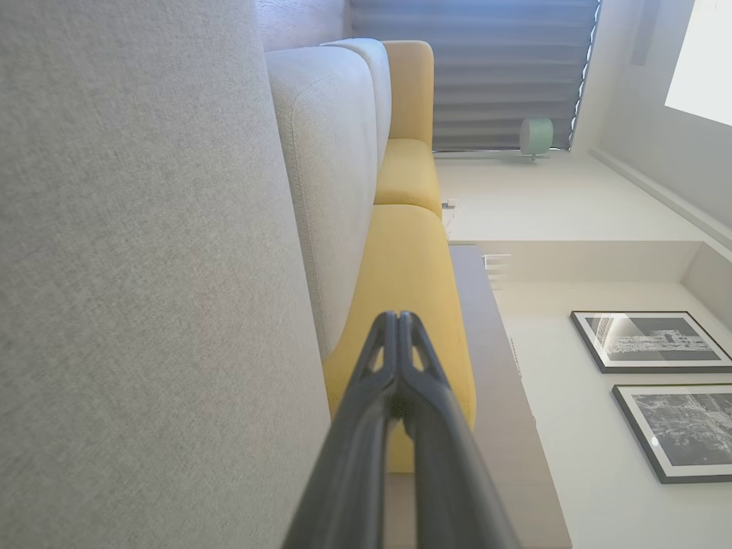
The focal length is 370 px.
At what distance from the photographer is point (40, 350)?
13.9 cm

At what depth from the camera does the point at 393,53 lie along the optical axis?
104.76 inches

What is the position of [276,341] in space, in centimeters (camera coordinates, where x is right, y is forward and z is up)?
(-8.2, 34.8, -6.2)

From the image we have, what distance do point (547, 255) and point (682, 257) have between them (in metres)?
0.773

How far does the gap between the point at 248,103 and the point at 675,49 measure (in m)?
3.548

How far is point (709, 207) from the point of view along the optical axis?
2158mm

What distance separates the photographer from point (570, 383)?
1.505m

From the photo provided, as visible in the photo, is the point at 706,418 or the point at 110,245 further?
the point at 706,418

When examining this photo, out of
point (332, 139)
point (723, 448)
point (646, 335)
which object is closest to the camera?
point (332, 139)

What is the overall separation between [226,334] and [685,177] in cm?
319.9

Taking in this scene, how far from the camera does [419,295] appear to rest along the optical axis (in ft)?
3.692

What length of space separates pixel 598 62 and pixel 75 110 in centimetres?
416.0

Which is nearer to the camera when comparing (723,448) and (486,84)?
(723,448)

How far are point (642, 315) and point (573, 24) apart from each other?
2.737 m

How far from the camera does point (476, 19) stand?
10.511 ft

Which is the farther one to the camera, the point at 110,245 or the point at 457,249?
the point at 457,249

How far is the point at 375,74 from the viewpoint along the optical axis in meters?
1.815

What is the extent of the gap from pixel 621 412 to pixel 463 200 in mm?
1679

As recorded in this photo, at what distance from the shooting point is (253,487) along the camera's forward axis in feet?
0.973

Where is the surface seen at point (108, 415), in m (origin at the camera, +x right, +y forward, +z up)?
(-0.113, 0.167, -0.062)

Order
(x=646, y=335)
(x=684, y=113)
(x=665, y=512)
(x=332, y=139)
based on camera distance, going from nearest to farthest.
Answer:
(x=332, y=139) < (x=665, y=512) < (x=646, y=335) < (x=684, y=113)

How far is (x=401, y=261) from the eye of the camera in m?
1.308

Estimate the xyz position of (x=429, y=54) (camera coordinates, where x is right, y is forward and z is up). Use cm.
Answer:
(45.3, 266.3, 156.7)
